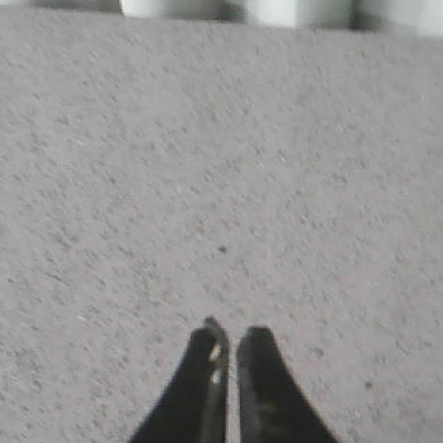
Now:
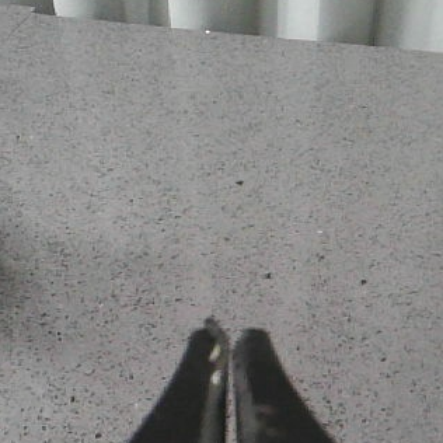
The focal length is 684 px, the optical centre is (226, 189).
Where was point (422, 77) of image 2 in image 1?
[417, 77]
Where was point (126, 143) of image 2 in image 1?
[89, 198]
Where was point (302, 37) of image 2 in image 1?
[277, 22]
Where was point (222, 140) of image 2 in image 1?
[197, 186]
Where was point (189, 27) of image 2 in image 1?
[146, 14]
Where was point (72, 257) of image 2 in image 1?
[44, 369]
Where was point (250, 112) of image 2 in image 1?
[226, 142]
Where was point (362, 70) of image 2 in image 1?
[348, 70]
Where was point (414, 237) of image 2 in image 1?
[417, 313]
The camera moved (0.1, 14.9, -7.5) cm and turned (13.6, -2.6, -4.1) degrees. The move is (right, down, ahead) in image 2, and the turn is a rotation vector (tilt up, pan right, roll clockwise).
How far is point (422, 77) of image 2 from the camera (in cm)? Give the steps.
Same point in image 1: (417, 77)
Lens distortion: small
Corrected for the turn = (417, 77) rotated by (-13.6, 2.6, 4.1) degrees = (451, 255)
Parallax in y = 255 − 77 = 178 px
Pixels from centre = 255 − 189 = 66 px
Depth = (focal length × move down − pixels from centre × move ahead) ÷ parallax = (684 × 14.9 − 66 × (-7.5)) ÷ 178 = (10191.6 − (-495)) ÷ 178 = 10686.6 ÷ 178 = 60.0 cm
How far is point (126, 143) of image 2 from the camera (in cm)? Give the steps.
Same point in image 1: (89, 198)
Lens distortion: small
Corrected for the turn = (89, 198) rotated by (-13.6, 2.6, 4.1) degrees = (111, 354)
Parallax in y = 354 − 143 = 211 px
Pixels from centre = 354 − 189 = 165 px
Depth = (focal length × move down − pixels from centre × move ahead) ÷ parallax = (684 × 14.9 − 165 × (-7.5)) ÷ 211 = (10191.6 − (-1237.5)) ÷ 211 = 11429.1 ÷ 211 = 54.2 cm
